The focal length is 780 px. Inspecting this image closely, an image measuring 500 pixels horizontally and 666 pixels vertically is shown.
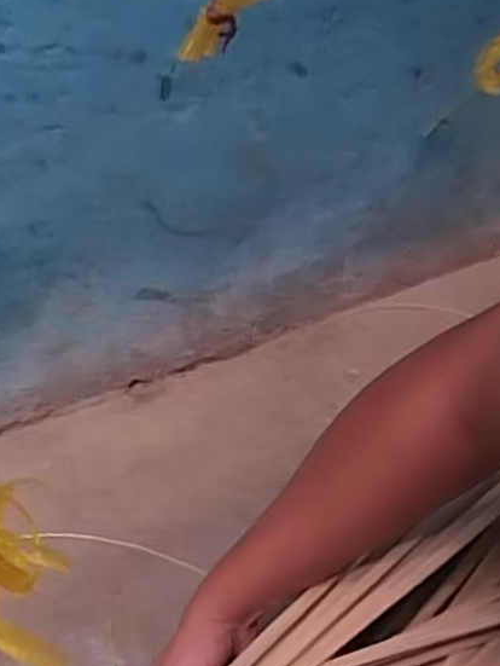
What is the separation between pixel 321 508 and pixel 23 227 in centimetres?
35.0

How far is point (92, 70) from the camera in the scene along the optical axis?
2.001 ft

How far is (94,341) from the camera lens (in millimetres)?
791

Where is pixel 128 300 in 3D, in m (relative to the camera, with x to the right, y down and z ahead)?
(-0.120, -0.028, 0.780)

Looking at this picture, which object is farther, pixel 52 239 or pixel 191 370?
pixel 191 370

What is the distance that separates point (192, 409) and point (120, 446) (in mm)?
93

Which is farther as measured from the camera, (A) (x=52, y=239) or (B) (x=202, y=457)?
(B) (x=202, y=457)

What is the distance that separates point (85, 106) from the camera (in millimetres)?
627

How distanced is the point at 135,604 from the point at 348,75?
50.6 centimetres

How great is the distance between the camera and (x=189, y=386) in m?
0.871

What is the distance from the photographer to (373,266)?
0.955 metres

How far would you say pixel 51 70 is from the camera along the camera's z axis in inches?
23.29

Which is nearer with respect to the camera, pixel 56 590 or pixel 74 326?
pixel 56 590

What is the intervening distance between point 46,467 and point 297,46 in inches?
17.40

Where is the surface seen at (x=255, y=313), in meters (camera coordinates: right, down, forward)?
(0.004, -0.017, 0.887)

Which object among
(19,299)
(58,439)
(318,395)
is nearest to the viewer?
(19,299)

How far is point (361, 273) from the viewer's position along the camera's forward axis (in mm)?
950

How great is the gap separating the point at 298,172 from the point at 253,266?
0.104 m

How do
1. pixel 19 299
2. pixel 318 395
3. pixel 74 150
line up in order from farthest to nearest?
pixel 318 395
pixel 19 299
pixel 74 150

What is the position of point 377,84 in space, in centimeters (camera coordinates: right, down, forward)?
(11.3, -21.7, 77.5)

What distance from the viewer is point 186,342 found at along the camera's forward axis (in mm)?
856

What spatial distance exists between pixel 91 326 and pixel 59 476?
151mm

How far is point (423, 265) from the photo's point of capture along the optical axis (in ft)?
3.305
